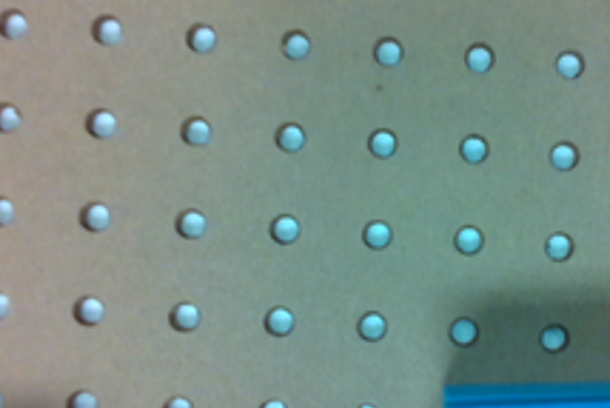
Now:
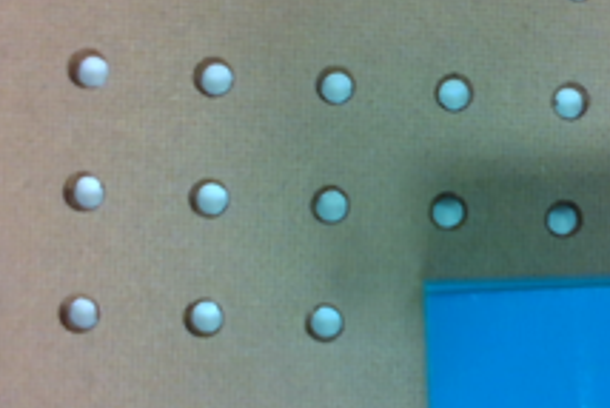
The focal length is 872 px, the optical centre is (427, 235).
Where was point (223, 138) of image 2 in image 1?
[291, 275]
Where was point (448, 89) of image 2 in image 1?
[465, 236]
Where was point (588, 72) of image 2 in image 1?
[573, 225]
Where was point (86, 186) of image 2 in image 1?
[186, 312]
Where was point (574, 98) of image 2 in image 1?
[562, 243]
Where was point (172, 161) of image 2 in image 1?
[252, 293]
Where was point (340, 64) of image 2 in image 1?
[381, 218]
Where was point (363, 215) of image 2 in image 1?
[397, 334]
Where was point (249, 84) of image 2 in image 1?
[311, 234]
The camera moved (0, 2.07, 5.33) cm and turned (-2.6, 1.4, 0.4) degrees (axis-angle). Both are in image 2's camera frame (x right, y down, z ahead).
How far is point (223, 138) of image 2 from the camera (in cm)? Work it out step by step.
In image 1: (291, 275)
Lens distortion: small
Corrected for the turn = (291, 275) rotated by (2.6, -1.4, -0.4) degrees = (269, 237)
Parallax in y = 237 − 138 = 99 px
Pixels from centre = 237 − 235 = 2 px
Depth = (focal length × move down − pixels from centre × move ahead) / parallax = (872 × 2.07 − 2 × 5.33) / 99 = (1805.04 − 10.66) / 99 = 1794.38 / 99 = 18.1 cm
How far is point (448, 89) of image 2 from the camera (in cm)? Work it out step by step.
In image 1: (465, 236)
Lens distortion: small
Corrected for the turn = (465, 236) rotated by (2.6, -1.4, -0.4) degrees = (444, 196)
Parallax in y = 196 − 89 = 107 px
Pixels from centre = 196 − 235 = -39 px
Depth = (focal length × move down − pixels from centre × move ahead) / parallax = (872 × 2.07 − (-39) × 5.33) / 107 = (1805.04 − (-207.87)) / 107 = 2012.91 / 107 = 18.8 cm
